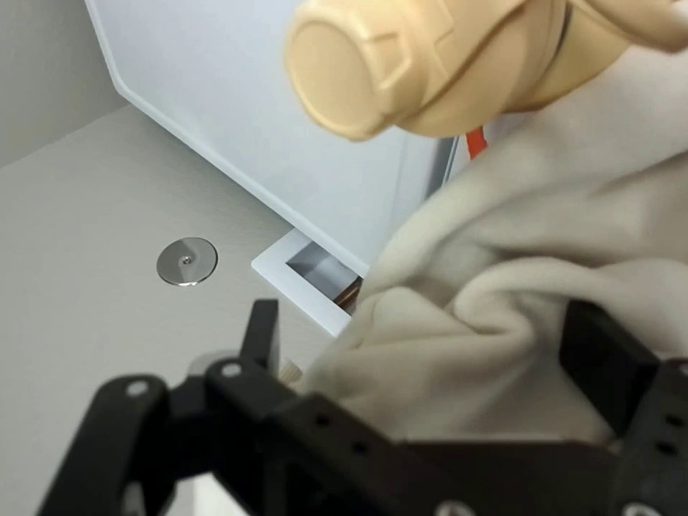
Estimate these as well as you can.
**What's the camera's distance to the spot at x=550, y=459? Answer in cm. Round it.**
About 9 cm from the camera.

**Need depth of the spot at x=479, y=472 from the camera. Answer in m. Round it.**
Depth: 0.09 m.

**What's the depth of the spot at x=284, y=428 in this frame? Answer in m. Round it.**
Around 0.09 m.

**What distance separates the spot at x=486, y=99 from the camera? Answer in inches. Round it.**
Maybe 6 in.

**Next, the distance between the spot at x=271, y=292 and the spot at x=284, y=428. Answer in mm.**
Around 729 mm, point to point.

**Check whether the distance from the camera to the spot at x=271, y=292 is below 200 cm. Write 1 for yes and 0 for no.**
1

